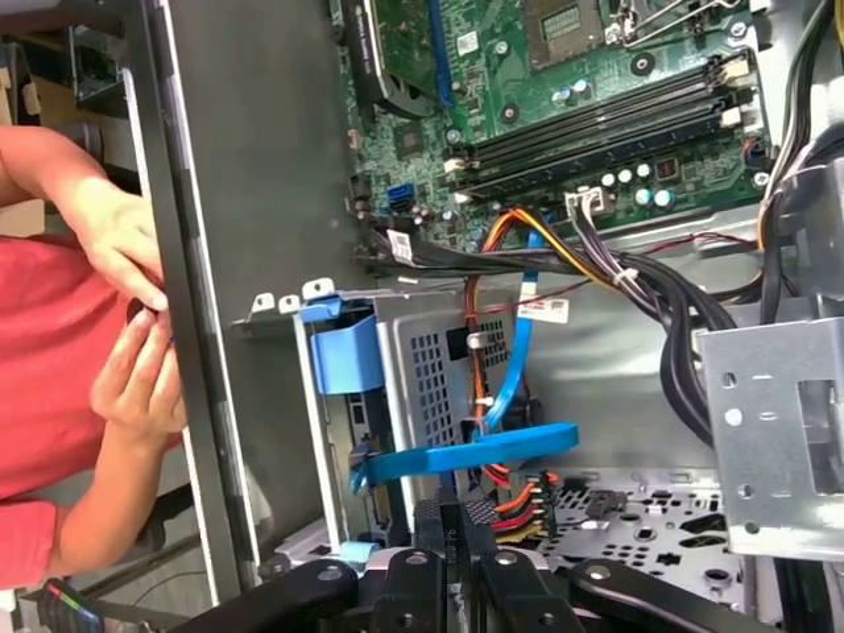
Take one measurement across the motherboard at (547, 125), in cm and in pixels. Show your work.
Physical span ≈ 25.5 cm
Edge pixels: (348, 125), (765, 125)
Apparent span = 765 - 348 = 417 px
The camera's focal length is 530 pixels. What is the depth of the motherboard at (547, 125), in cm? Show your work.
Depth = focal length * physical span / apparent span = 530 * 25.5 / 417 = 32.4 cm
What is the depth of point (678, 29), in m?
0.262
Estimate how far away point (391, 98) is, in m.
0.285
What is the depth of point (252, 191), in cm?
28.0
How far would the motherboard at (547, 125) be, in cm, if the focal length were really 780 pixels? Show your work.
Depth = focal length * physical span / apparent span = 780 * 25.5 / 417 = 47.7 cm
